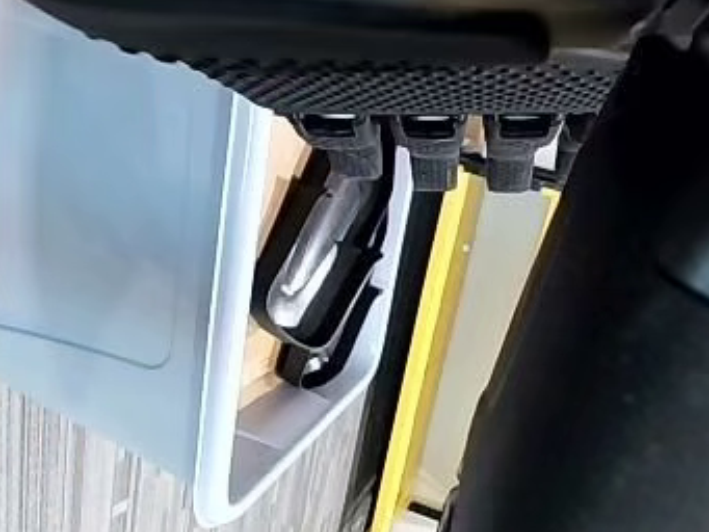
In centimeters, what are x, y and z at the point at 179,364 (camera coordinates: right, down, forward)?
(-14.2, 8.2, 58.3)

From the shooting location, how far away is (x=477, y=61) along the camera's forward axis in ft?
0.203

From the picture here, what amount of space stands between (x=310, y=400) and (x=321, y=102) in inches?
27.96

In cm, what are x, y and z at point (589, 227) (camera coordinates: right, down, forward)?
(2.2, -0.4, 5.7)

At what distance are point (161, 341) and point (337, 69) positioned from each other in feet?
1.726

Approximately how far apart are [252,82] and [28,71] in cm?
57.0

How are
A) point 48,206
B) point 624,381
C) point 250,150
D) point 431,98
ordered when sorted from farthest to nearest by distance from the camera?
point 48,206, point 250,150, point 431,98, point 624,381

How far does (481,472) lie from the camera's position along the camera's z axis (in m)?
0.074

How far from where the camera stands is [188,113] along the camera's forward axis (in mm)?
517

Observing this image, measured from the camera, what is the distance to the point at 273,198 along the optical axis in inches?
25.73

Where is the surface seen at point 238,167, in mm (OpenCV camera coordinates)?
(-84, -75, 502)

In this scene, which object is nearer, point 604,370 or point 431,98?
point 604,370

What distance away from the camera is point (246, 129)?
1.610ft

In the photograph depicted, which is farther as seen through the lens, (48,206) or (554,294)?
(48,206)

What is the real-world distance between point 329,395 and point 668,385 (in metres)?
0.778

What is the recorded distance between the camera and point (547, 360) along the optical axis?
0.063 metres

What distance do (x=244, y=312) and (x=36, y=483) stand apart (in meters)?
0.715

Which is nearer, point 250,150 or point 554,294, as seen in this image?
point 554,294

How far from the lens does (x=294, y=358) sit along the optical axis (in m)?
0.813

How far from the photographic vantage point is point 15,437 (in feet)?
3.370

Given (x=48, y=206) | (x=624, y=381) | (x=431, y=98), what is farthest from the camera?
(x=48, y=206)

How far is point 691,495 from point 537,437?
0.053 feet

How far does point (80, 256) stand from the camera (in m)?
0.613
